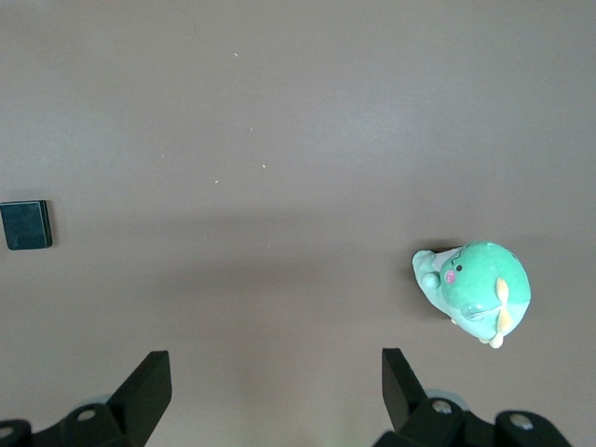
the green plush dinosaur located at (x=475, y=290) depth (from camera): 0.43 meters.
the spot at pixel (x=110, y=206) z-depth: 0.62 meters.
dist the spot at pixel (x=574, y=375) to the green plush dinosaur located at (x=475, y=290): 0.36 meters.
depth of the spot at pixel (x=168, y=175): 0.60 meters.
sensor-to-spot at pixel (x=187, y=392) distance: 0.67 meters.
the spot at pixel (x=512, y=364) depth value: 0.62 meters.
the spot at pixel (x=114, y=125) observed depth: 0.59 meters.
the spot at pixel (x=240, y=340) z distance from camera: 0.64 meters.
